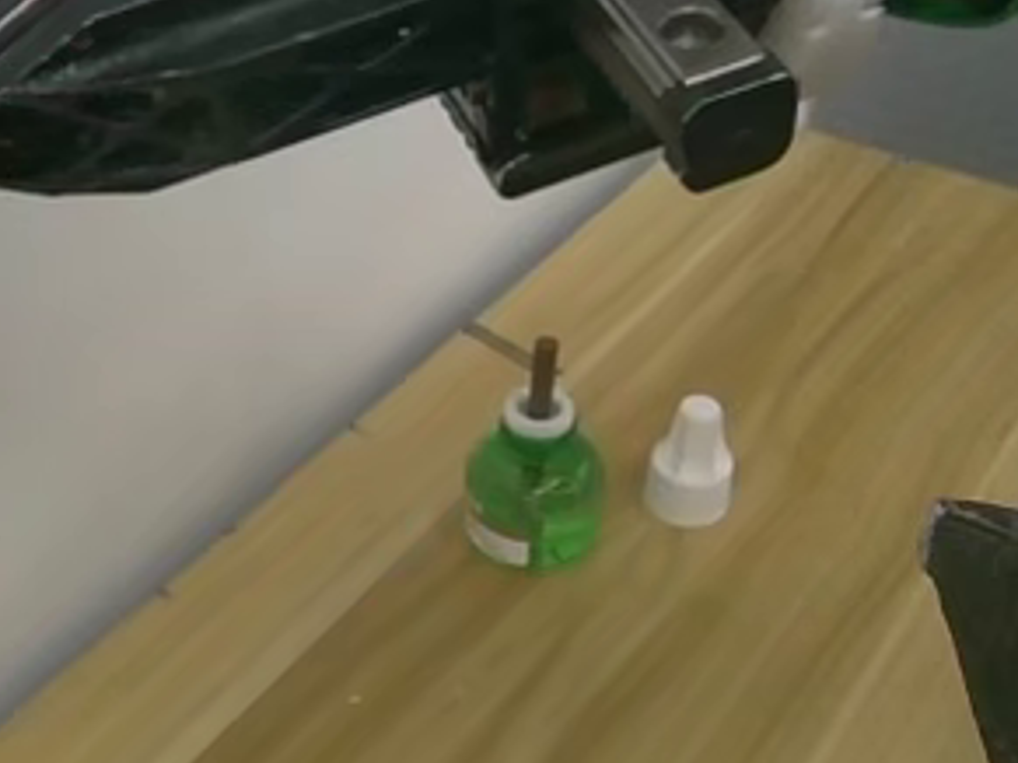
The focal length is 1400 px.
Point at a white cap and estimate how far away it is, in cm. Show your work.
Position in the image: (687, 481)
Edges: (689, 397), (689, 526)
Span in pixels = 526 - 397 = 129 px
True span ≈ 4.0 cm
Distance from the camera = focal length * true span / span in pixels = 1400 * 4.0 / 129 = 43.4 cm
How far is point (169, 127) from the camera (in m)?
0.16
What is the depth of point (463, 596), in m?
0.42
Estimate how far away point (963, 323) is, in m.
0.50
